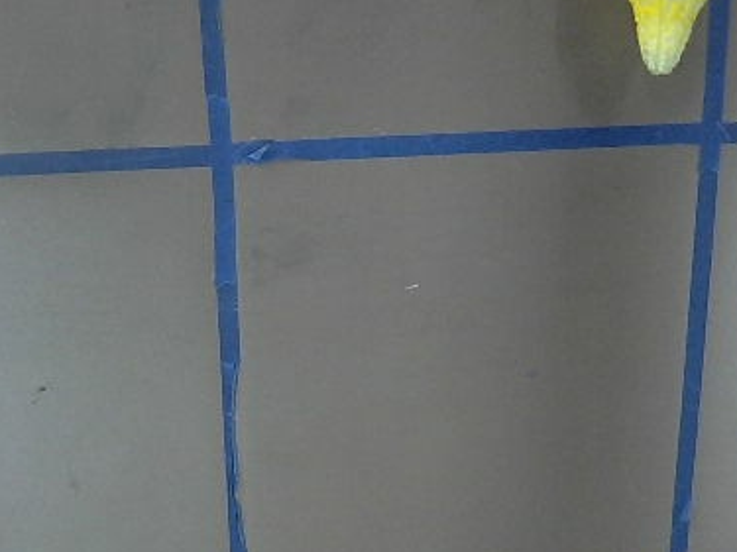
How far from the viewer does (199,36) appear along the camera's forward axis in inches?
16.35

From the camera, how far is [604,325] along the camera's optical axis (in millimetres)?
473

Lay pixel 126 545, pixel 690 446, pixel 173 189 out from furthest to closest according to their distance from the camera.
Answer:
pixel 690 446
pixel 126 545
pixel 173 189

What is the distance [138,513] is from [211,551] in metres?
0.043

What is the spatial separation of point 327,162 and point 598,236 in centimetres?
14.0

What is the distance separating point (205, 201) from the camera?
0.430 meters

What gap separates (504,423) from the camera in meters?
0.476

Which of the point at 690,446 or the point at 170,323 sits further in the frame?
the point at 690,446

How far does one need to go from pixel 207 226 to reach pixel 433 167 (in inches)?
4.39

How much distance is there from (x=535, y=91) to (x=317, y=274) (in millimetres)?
134

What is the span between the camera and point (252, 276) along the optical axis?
0.441 meters

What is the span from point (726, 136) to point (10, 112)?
34.0 centimetres

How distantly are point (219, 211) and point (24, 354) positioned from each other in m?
0.118

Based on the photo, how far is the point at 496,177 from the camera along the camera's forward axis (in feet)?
1.474

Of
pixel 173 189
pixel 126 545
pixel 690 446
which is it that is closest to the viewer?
pixel 173 189

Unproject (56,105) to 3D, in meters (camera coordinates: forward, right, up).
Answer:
(0.411, -0.142, 0.078)

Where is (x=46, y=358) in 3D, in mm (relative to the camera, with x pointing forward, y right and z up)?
(433, -157, -40)

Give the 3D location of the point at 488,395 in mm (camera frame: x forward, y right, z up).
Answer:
(471, 61, -62)

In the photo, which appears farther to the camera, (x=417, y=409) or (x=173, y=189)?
(x=417, y=409)

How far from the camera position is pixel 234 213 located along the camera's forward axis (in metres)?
0.433

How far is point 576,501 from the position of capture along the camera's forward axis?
0.491 metres

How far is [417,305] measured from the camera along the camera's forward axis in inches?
17.96
